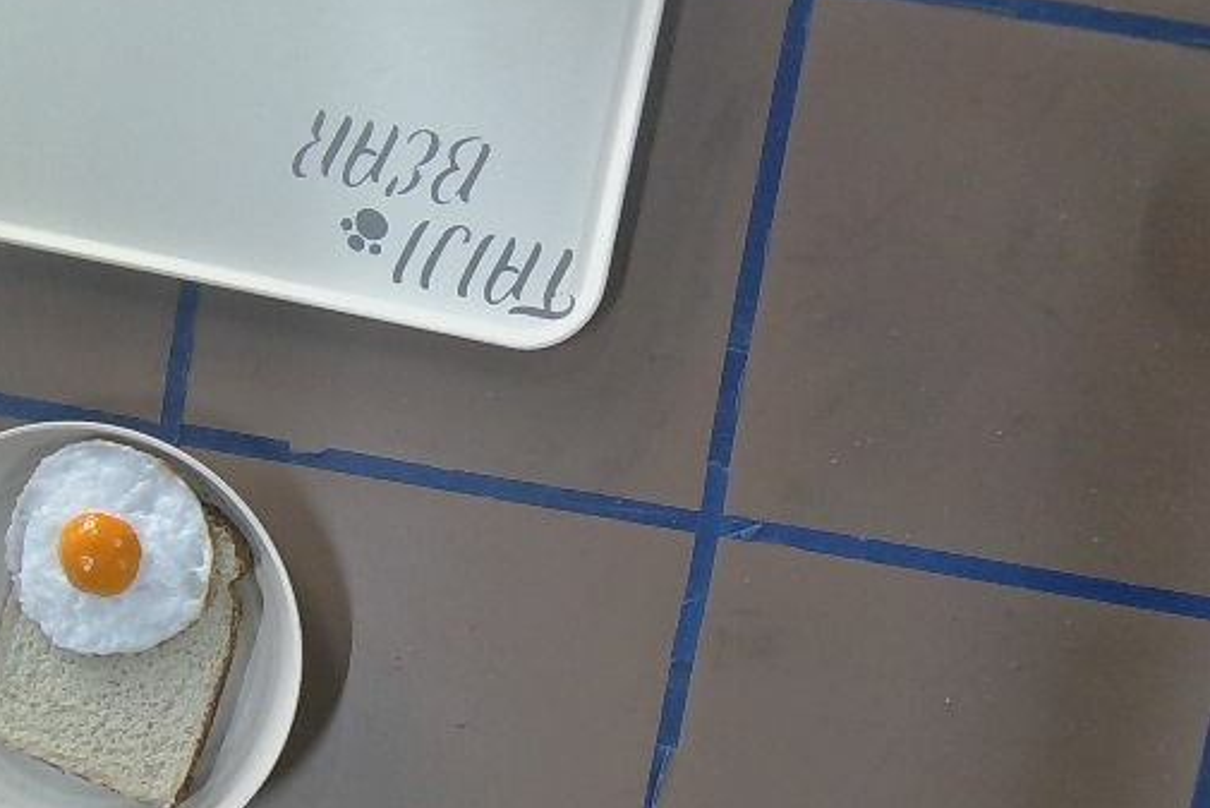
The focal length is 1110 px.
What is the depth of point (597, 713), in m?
0.497
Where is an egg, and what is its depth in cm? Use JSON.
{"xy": [111, 555], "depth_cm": 46.6}
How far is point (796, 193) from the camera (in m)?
0.476
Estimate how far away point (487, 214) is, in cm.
48.1
